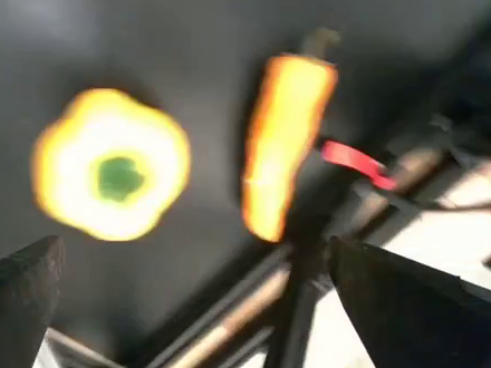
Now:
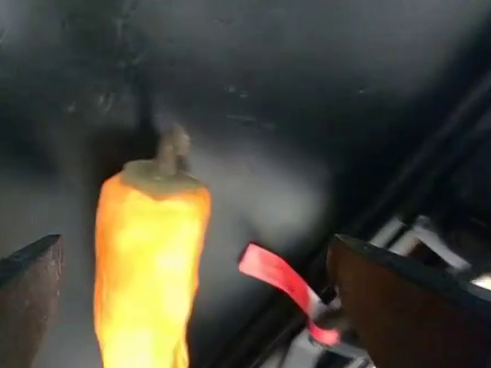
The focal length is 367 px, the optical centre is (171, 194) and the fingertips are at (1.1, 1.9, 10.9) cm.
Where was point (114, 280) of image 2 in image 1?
[274, 108]
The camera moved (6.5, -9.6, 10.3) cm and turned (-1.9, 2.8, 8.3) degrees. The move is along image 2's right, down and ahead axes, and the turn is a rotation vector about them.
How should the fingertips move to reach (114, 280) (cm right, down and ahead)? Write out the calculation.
Same point in image 1: (274, 108)
Lens distortion: small
Corrected for the turn = (274, 108) rotated by (1.9, -2.8, -8.3) degrees = (242, 83)
Shift in y = 83 - 280 = -197 px
Pixels from centre = 83 - 194 = -111 px
Depth = (focal length · move down - pixels from centre · move ahead) / shift = (367 · (-9.6) - (-111) · 10.3) / (-197) = (-3523.2 - (-1143.3)) / (-197) = -2379.9 / (-197) = 12.1 cm
Right of the camera = (x - centre x) · depth / focal length = (114 - 171) · 12.1 / 367 = -1.9 cm
Down from the camera = (y - centre y) · depth / focal length = (280 - 194) · 12.1 / 367 = 2.8 cm
Offset = (right, down, depth) - fingertips = (-1.9, 2.8, 12.1) - (1.1, 1.9, 10.9) = (-3.0, 0.9, 1.2) cm
Between the fingers? maybe
